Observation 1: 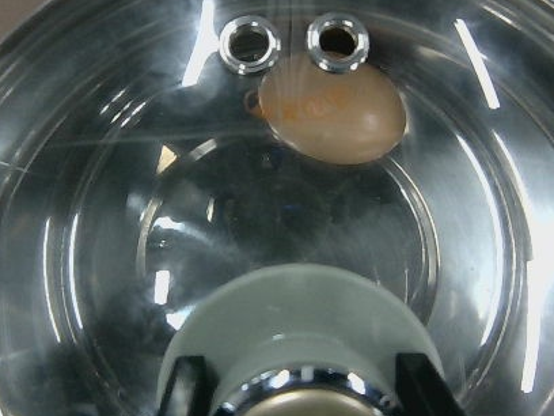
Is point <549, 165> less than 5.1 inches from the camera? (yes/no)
no
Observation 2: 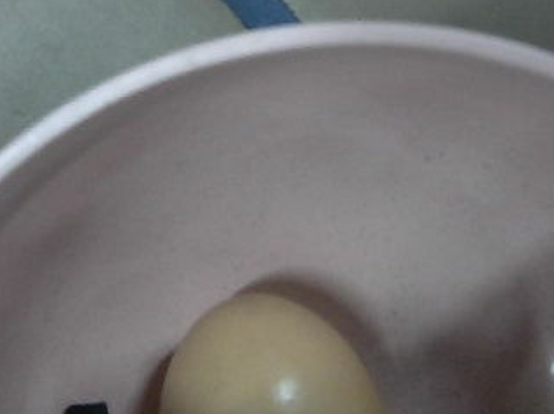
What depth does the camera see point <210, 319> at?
About 6.1 inches from the camera.
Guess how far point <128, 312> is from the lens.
It's 6.6 inches away.
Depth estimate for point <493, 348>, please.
It's about 6.7 inches away.
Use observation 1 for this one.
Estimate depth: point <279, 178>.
10.9 inches or so.
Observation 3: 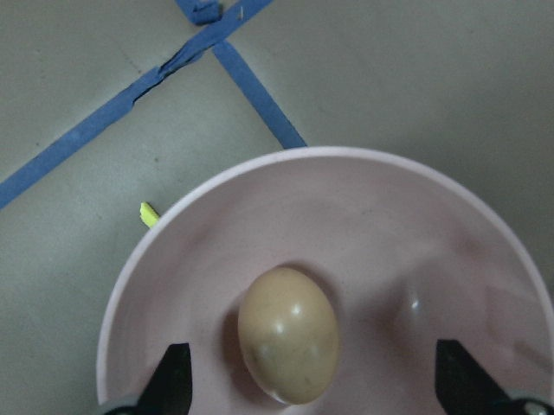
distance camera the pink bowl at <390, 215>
Roughly 6.4 inches.
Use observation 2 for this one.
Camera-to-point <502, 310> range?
6.6 inches, roughly.
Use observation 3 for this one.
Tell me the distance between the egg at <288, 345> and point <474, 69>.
That's roughly 6.1 inches.
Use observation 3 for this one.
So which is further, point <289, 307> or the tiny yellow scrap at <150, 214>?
Looks like the tiny yellow scrap at <150, 214>.
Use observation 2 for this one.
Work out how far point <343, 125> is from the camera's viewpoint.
I'd estimate 5.6 inches.
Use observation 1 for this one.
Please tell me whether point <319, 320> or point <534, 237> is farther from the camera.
The farther one is point <534, 237>.
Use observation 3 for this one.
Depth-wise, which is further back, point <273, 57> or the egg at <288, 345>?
The more distant is point <273, 57>.
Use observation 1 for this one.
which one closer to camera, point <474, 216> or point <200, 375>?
Going with point <200, 375>.
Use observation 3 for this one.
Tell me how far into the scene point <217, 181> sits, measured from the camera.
Close to 4.9 inches.
